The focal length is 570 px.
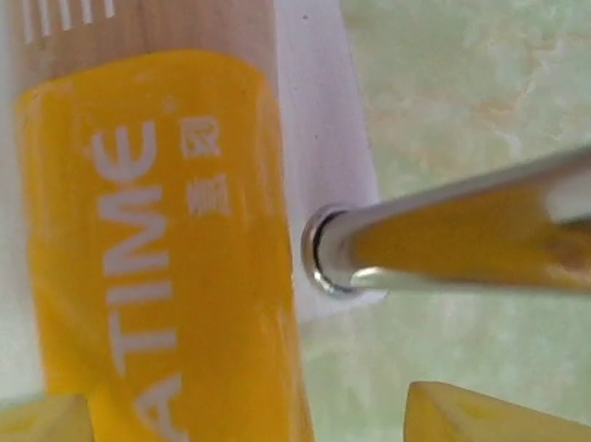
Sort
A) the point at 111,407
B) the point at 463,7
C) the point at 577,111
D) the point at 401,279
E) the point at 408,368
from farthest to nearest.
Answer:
the point at 577,111, the point at 463,7, the point at 408,368, the point at 401,279, the point at 111,407

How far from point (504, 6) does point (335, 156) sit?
223 millimetres

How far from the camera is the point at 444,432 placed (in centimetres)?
8.0

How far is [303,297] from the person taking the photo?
0.18 meters

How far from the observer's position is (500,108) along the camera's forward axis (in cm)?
34.0

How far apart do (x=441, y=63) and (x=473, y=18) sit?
4.3 centimetres

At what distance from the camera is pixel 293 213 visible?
7.28 inches

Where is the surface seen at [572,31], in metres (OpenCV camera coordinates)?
(0.182, -0.125, 0.385)

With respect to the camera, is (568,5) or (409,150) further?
(568,5)

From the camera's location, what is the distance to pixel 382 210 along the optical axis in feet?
0.54

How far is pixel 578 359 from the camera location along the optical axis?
348mm

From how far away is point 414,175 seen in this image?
30.0 cm

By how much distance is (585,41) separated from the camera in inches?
15.39

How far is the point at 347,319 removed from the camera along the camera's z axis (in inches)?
10.60

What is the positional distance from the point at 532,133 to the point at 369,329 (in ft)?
0.55

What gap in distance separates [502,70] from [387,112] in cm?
9.6

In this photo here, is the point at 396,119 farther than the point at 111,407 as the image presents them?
Yes

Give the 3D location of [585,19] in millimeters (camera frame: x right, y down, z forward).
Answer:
(195, -136, 394)

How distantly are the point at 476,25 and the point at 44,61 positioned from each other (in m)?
0.28

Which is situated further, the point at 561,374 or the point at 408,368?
the point at 561,374

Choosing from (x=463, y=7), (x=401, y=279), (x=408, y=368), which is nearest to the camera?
(x=401, y=279)

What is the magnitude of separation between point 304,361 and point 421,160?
0.12 metres

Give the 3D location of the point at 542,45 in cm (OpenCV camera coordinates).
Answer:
(15.5, -11.1, 36.7)
